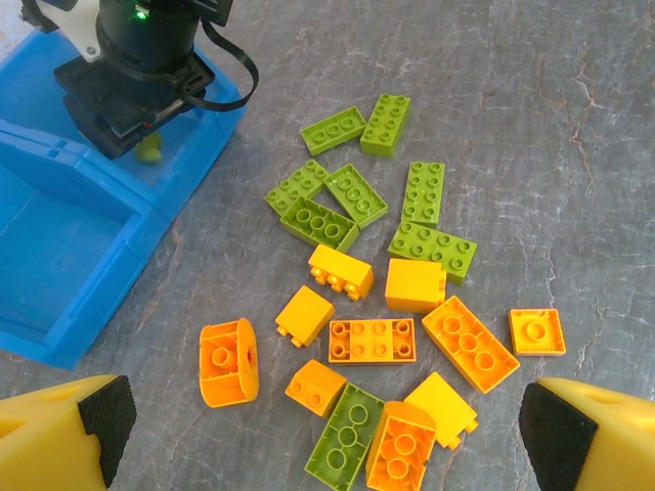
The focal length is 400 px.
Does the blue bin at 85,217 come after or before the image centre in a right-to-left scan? after
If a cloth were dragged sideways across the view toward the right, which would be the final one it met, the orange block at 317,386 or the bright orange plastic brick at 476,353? the bright orange plastic brick
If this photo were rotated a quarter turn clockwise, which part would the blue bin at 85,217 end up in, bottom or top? top
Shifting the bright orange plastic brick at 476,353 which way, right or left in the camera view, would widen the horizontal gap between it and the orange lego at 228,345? right
